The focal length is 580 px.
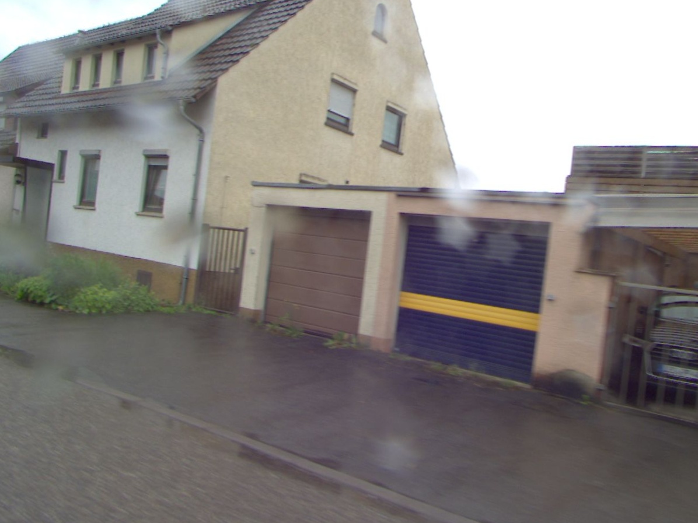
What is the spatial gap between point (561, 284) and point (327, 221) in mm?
4456

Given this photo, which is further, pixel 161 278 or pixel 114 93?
pixel 114 93

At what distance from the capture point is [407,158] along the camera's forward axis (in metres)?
17.2

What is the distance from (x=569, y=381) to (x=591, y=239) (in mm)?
1839

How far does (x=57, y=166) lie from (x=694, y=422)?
1614cm

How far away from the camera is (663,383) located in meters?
6.58

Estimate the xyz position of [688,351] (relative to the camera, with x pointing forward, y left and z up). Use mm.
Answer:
(6485, -4049, -1027)

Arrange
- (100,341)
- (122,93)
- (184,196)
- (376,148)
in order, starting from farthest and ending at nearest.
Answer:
(376,148) > (122,93) > (184,196) > (100,341)

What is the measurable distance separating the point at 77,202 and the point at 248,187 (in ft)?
18.1

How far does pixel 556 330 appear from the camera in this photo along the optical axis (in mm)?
7321

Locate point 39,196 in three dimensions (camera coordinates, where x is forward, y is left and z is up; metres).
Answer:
(16.24, 8.18, 1.66)

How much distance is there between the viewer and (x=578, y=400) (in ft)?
23.1

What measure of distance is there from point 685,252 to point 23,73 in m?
26.9

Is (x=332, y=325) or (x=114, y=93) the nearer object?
(x=332, y=325)

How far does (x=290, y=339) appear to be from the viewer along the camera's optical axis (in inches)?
385

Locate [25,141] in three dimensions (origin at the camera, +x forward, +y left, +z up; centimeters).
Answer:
(1785, 934, 336)

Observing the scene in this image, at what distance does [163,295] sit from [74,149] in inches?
222

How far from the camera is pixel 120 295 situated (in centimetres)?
1097

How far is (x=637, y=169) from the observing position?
44.4 feet

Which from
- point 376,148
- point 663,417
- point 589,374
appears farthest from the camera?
point 376,148

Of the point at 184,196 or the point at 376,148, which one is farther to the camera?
the point at 376,148

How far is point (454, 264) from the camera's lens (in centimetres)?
867

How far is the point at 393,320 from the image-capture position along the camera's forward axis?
9138mm
